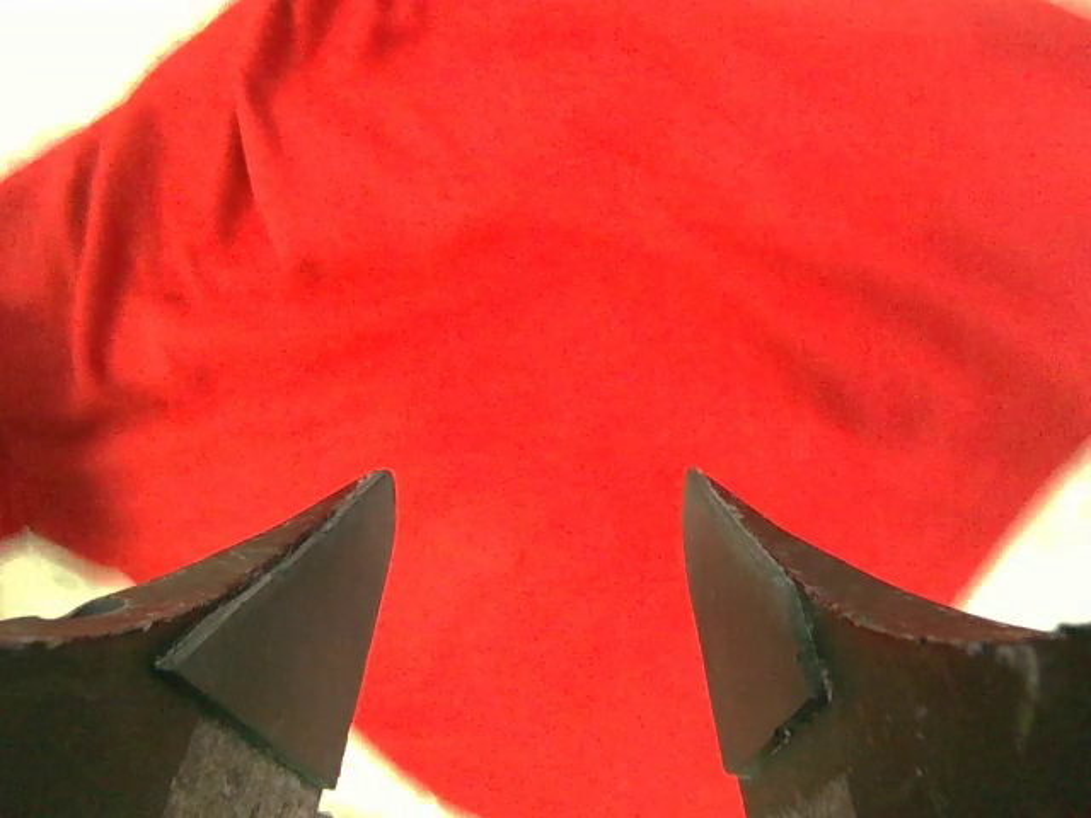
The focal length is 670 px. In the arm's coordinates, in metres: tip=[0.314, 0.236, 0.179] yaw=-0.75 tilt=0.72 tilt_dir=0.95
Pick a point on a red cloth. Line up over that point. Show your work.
Red cloth: pixel (532, 256)
Where the gripper would land: (592, 389)
Offset right in the image ≈ -0.025 m
Offset up in the image ≈ 0.060 m
Image right, in the arm's axes = (cos(yaw), sin(yaw)) = (cos(-0.75), sin(-0.75)) = (0.732, -0.682)
Image up, in the arm's axes = (-sin(yaw), cos(yaw)) = (0.682, 0.732)
Move = offset right * image right + offset up * image up = -0.025 * (0.732, -0.682) + 0.060 * (0.682, 0.732) = (0.023, 0.061) m
Target = tip + move = (0.314, 0.236) + (0.023, 0.061) = (0.337, 0.297) m
Length of the move = sqrt(0.023^2 + 0.061^2) = 0.065 m
Lined up to begin with (within 0.02 m)? 0.065 >= 0.02, so no
